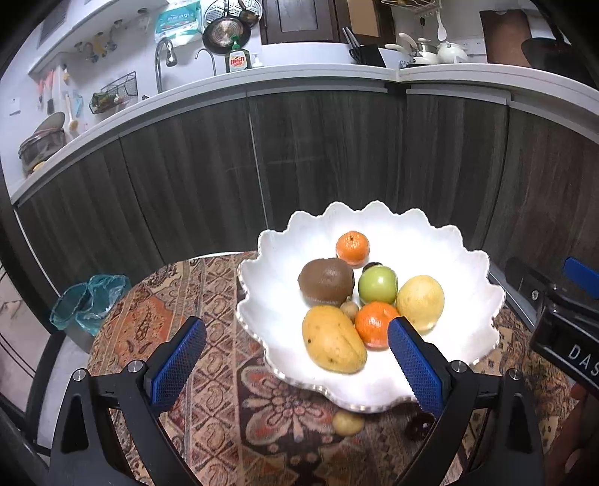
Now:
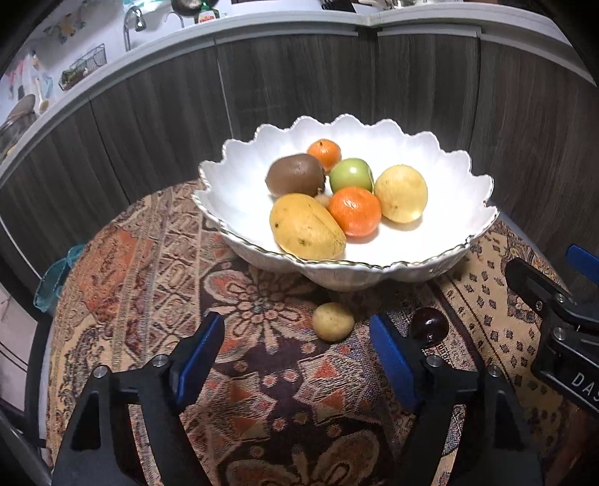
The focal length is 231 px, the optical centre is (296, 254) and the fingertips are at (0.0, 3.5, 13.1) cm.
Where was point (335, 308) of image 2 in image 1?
[352, 414]
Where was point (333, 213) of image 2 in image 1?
[359, 330]
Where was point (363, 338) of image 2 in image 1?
[371, 432]
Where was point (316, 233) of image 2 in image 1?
[343, 354]
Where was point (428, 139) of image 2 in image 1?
[452, 233]
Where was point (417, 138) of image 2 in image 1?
[443, 232]
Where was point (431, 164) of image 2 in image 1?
[453, 261]
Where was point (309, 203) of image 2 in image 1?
[338, 323]
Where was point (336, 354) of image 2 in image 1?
[348, 444]
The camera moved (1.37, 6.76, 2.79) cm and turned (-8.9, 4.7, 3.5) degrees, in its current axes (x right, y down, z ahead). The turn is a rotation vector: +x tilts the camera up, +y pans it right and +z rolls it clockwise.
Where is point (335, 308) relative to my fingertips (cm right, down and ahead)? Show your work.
Same point in image 1: (352, 414)
Lens distortion: too large to triangulate
Depth by eye ≈ 14.0 cm
Right of the camera = (x - centre x) × depth / focal length = (335 - 296) × 14.0 / 231 = 2.4 cm
Down from the camera = (y - centre y) × depth / focal length = (308 - 254) × 14.0 / 231 = 3.3 cm
Offset = (right, down, depth) - fingertips = (2.4, 3.3, 14.0) - (0.0, 3.5, 13.1) = (2.4, -0.2, 0.9) cm
Between the fingers? maybe
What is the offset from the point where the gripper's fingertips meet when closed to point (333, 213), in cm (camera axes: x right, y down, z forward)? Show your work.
Same point in image 1: (359, 330)
Lens distortion: too large to triangulate
Depth by eye ≈ 18.3 cm
Right of the camera = (x - centre x) × depth / focal length = (333 - 296) × 18.3 / 231 = 2.9 cm
Down from the camera = (y - centre y) × depth / focal length = (213 - 254) × 18.3 / 231 = -3.2 cm
Offset = (right, down, depth) - fingertips = (2.9, -3.2, 18.3) - (0.0, 3.5, 13.1) = (2.9, -6.7, 5.2) cm
Between the fingers? no
